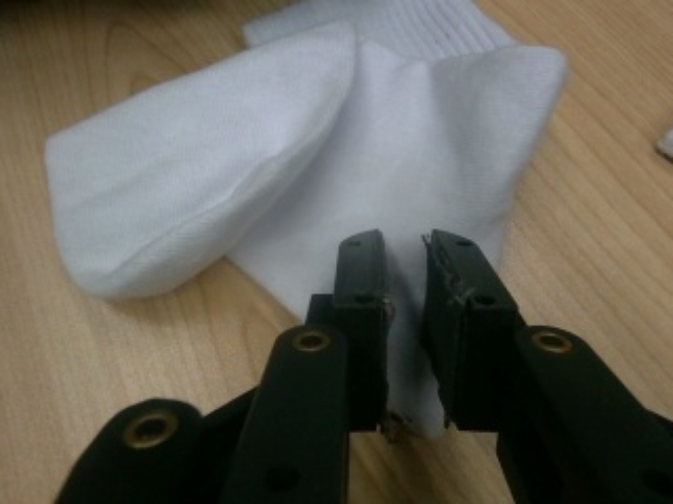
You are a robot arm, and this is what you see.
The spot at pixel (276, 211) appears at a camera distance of 105 millimeters.
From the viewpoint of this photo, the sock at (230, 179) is 95 millimeters away.
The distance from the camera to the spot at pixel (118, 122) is 120 millimeters.
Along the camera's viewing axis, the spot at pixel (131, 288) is 108 millimeters out.
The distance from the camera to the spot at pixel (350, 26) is 114 millimeters.
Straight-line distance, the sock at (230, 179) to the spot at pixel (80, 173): 48 millimeters.
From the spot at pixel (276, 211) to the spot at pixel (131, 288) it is 38 millimeters.
